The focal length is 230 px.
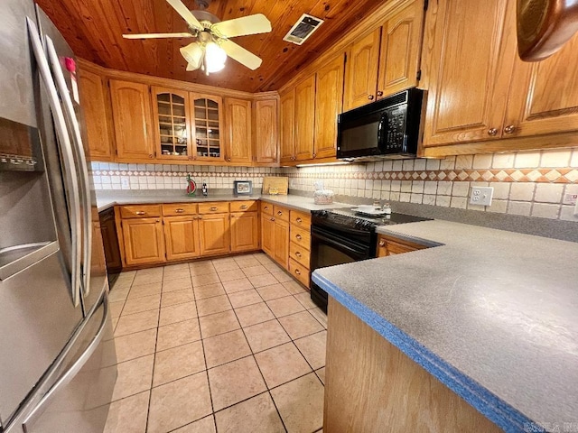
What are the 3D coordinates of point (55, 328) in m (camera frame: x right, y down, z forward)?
(-0.76, 0.37, 0.76)

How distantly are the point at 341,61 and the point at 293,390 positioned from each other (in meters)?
2.54

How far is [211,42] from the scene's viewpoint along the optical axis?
1633 millimetres

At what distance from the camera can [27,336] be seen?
2.13 ft

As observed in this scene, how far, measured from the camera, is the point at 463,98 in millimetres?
1270

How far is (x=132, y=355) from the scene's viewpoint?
156cm

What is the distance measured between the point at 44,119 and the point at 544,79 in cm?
190

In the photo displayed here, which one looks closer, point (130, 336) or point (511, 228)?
point (511, 228)

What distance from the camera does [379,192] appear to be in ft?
7.13

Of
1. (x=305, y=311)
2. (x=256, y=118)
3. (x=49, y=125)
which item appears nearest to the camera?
(x=49, y=125)

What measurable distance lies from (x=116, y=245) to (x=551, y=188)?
3652 millimetres

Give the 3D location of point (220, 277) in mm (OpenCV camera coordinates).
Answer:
(-803, 718, 2756)

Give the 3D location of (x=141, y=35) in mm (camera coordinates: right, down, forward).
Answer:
(-996, -1222, 1578)

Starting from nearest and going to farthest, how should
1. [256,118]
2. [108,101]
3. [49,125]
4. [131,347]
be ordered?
[49,125] < [131,347] < [108,101] < [256,118]

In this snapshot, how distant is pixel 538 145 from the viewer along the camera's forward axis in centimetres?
102

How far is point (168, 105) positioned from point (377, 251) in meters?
3.18

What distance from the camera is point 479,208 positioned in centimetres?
145

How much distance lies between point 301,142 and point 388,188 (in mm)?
1242

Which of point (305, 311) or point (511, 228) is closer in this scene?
point (511, 228)

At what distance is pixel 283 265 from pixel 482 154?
215 centimetres

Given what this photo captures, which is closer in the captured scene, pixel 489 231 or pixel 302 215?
pixel 489 231

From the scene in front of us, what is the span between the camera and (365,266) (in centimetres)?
79

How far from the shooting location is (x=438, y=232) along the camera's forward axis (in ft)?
4.28
